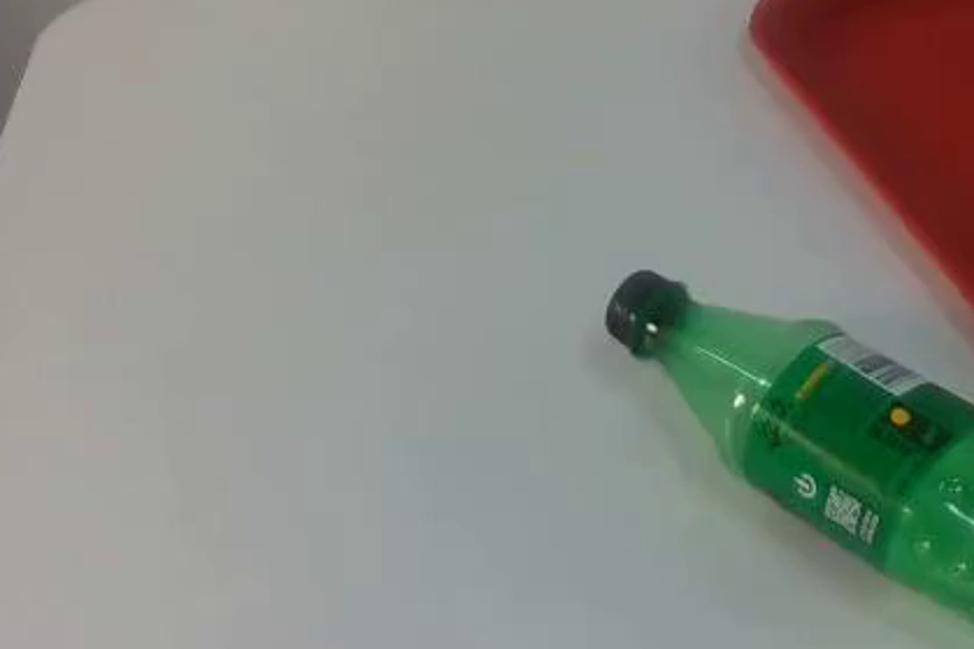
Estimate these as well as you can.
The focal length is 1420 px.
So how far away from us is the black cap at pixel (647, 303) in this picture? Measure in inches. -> Around 20.3 inches.
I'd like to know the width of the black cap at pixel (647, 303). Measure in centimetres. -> roughly 2.9 centimetres
